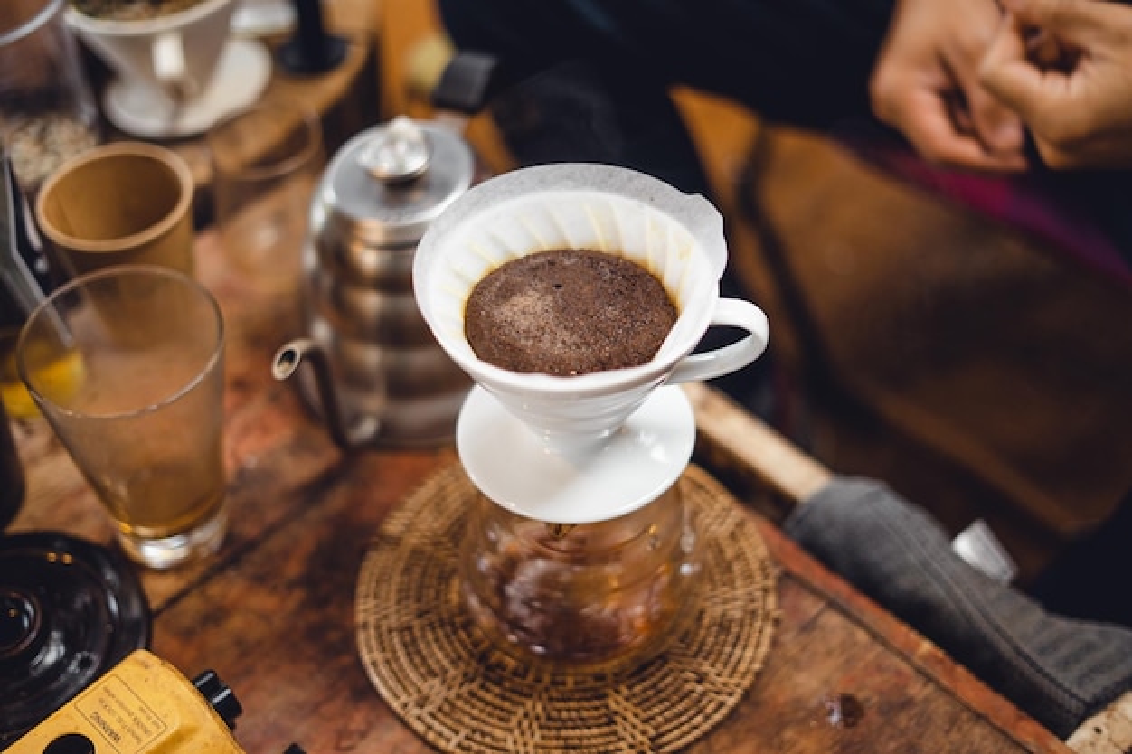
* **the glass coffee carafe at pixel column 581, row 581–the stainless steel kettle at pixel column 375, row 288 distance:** 0.173 metres
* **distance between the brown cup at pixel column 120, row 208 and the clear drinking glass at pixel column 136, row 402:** 0.092 metres
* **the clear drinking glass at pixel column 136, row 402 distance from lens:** 0.764 metres
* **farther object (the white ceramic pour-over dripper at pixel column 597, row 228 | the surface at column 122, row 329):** The surface at column 122, row 329
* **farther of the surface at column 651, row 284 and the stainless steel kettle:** The stainless steel kettle
